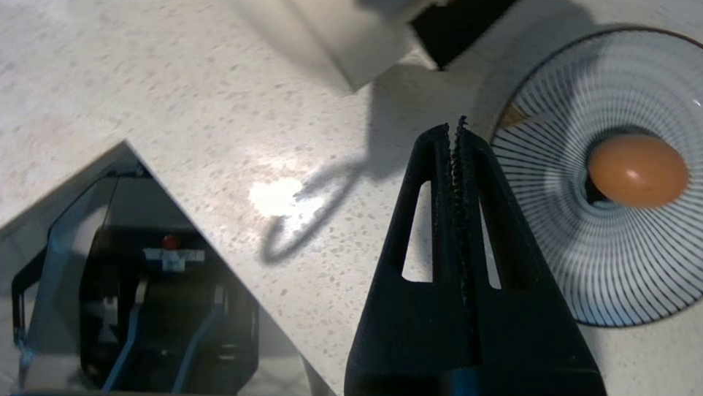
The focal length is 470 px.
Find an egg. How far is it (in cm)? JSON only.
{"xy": [638, 170], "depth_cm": 26.1}
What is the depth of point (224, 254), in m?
0.292
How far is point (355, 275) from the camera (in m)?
0.303
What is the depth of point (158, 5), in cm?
27.0
